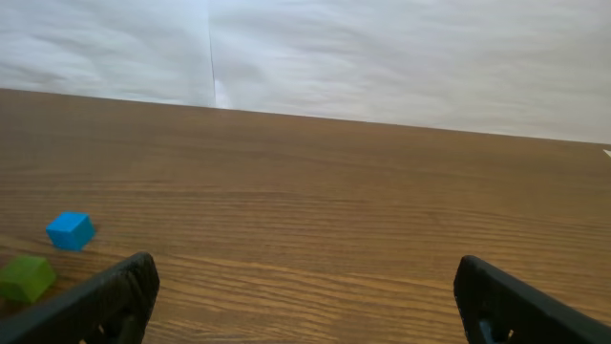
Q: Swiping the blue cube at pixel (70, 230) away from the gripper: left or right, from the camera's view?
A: left
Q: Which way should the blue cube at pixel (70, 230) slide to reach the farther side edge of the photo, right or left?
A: right
